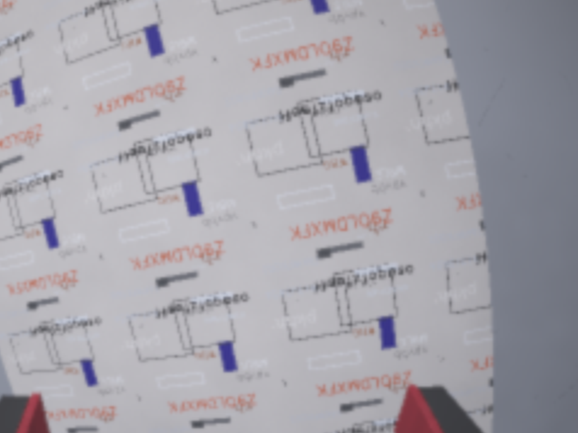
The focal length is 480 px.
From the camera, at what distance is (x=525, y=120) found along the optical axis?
16.5cm

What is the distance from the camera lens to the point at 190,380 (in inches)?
7.12

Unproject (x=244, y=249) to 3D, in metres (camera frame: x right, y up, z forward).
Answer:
(-0.016, -0.012, 0.174)

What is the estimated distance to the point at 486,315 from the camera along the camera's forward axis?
0.565ft

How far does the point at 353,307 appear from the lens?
0.573ft

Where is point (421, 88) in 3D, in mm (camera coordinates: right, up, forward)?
(48, 45, 166)

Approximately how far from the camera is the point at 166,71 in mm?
169

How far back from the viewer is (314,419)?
180 mm

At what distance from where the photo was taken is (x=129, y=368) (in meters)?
0.182

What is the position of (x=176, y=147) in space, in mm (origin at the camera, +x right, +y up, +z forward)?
(-40, 26, 172)

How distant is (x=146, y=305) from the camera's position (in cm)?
17.9

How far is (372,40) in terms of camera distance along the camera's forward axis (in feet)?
0.540
